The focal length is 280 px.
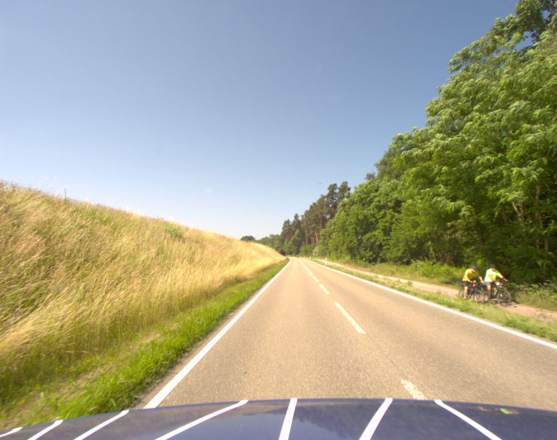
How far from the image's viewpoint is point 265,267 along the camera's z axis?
33.3m

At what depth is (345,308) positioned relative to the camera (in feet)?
27.9

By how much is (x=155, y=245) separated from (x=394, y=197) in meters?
30.0

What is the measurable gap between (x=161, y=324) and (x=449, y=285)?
2000 centimetres

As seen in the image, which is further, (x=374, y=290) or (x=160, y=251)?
(x=160, y=251)

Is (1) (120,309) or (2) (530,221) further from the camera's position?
(2) (530,221)

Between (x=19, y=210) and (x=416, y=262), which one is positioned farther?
(x=416, y=262)

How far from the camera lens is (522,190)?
9.97 metres

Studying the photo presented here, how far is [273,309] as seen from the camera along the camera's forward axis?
8732 mm

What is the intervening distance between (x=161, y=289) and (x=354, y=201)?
38.6m

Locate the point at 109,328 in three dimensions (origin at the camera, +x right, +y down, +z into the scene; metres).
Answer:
(-3.51, 2.29, 5.84)

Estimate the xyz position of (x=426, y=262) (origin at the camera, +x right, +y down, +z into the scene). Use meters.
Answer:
(14.83, 4.25, 26.77)

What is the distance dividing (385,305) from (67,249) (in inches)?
400

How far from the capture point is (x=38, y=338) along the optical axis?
3955 mm

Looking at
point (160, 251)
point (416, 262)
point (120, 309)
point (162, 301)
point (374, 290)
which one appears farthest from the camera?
point (416, 262)

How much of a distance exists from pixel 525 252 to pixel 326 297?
968 centimetres

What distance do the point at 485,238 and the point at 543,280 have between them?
25.3 ft

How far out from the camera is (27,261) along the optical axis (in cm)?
711

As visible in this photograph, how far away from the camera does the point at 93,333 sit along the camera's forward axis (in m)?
5.30

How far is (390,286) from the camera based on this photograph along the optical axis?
1354cm

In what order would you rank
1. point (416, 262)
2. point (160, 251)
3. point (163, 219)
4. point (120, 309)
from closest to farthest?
point (120, 309), point (160, 251), point (163, 219), point (416, 262)

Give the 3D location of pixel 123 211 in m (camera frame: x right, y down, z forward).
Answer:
(-9.30, -0.38, 17.88)

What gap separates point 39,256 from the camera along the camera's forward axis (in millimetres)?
7786
